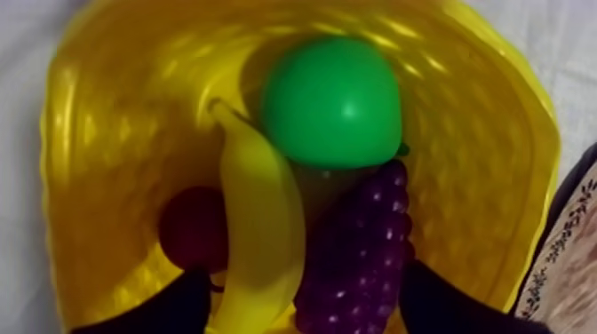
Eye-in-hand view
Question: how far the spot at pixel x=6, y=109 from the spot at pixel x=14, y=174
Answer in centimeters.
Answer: 5.2 centimeters.

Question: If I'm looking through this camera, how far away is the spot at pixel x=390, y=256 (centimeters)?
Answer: 18.0 centimeters.

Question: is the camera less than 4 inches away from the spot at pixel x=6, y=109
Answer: No.

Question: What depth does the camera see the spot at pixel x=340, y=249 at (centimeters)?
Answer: 18.3 centimeters.

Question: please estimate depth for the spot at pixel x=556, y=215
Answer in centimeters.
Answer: 22.4 centimeters.

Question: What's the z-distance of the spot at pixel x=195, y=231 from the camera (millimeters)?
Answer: 186 millimeters.

